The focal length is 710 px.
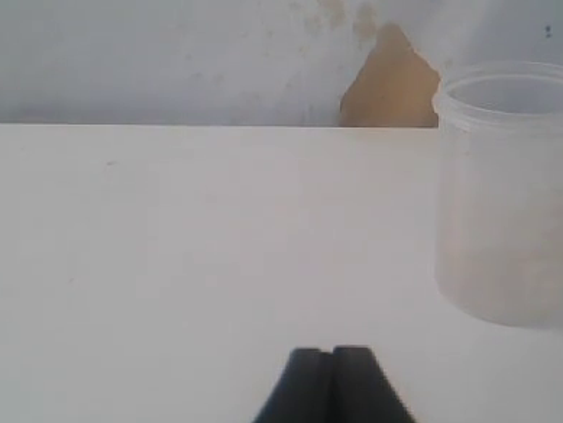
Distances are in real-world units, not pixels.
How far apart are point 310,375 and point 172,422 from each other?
0.992 feet

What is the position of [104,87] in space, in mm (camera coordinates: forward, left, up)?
(796, 194, 136)

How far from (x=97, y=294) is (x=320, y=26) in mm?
382

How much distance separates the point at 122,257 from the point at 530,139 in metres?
0.30

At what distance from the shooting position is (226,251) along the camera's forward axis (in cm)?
53.3

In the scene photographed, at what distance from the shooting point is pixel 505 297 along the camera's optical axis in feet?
1.42

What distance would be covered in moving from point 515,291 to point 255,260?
7.35 inches

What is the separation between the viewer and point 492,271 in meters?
0.43

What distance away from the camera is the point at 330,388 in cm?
9.9

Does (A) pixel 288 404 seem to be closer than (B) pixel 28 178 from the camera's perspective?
Yes

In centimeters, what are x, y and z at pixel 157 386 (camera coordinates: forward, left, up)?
(41.2, 7.0, -9.9)

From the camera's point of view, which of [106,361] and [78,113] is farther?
[78,113]

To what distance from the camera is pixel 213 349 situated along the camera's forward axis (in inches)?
17.19

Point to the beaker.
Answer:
[523, 191]

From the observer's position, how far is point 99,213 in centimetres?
59.5

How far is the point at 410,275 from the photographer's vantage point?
492 millimetres

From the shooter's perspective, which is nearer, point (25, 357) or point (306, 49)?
point (25, 357)

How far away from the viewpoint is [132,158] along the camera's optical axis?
0.69 meters
